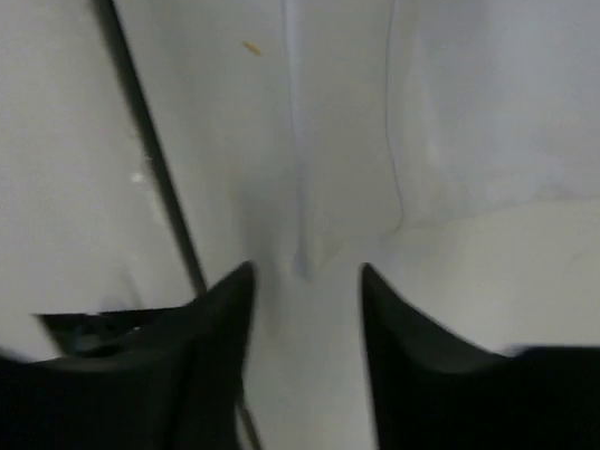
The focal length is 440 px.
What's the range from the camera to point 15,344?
36.4 cm
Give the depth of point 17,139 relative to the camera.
26.8 cm
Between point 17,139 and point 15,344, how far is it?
18.6 cm
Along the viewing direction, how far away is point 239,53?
22.9 cm
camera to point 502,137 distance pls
23.3 cm
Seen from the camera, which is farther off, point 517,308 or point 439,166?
point 517,308
